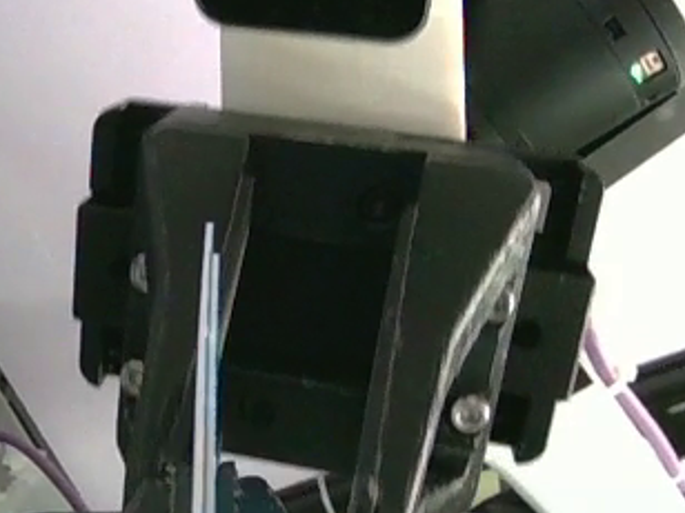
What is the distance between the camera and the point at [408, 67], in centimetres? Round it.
about 17 cm
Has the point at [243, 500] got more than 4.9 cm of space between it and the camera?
yes
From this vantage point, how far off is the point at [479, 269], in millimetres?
about 137 mm
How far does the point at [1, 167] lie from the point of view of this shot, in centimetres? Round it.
about 63 cm
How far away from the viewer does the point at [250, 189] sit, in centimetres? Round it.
about 15 cm
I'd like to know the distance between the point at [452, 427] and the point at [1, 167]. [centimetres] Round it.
about 56 cm
